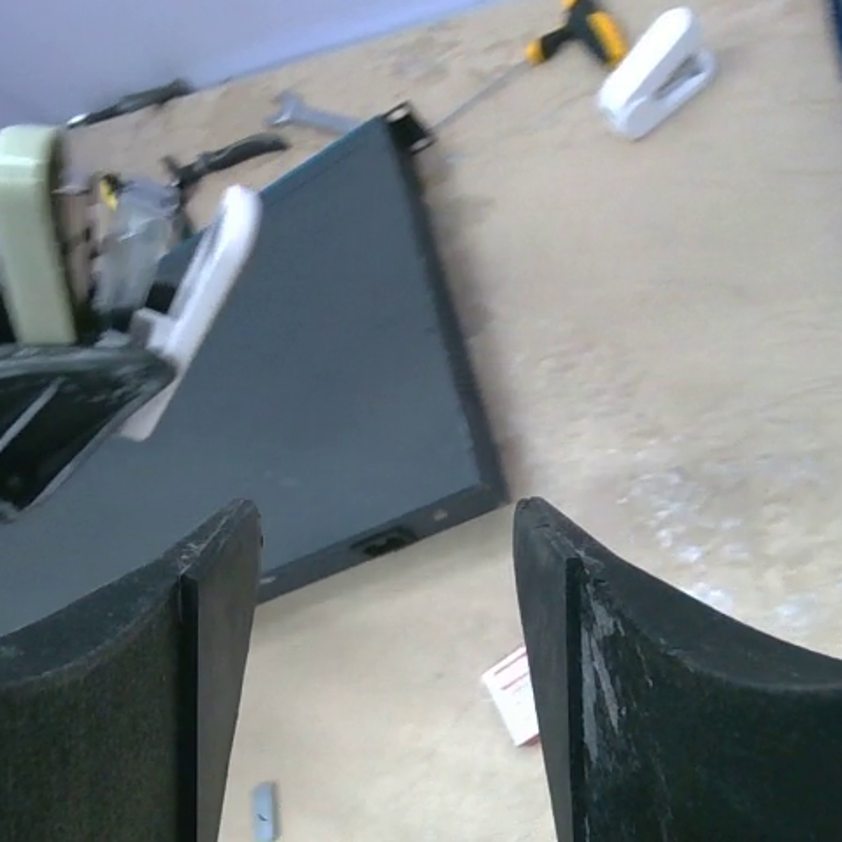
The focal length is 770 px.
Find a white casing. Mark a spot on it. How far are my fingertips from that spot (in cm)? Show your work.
Where the fingertips would meet: pixel (386, 511), depth ≈ 15.0 cm
White casing: pixel (662, 74), depth ≈ 42.6 cm
Ahead = object depth - fingertip depth = 42.6 - 15.0 = 27.6 cm
Right of the fingertips ≈ 15.2 cm
Down from the fingertips ≈ -21.7 cm
Distance = √(ahead² + right² + down²) = √(27.6² + 15.2² + (-21.7)²) = 38.3 cm
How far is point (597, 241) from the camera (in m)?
0.44
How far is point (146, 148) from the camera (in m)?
0.76
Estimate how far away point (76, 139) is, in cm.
85.7
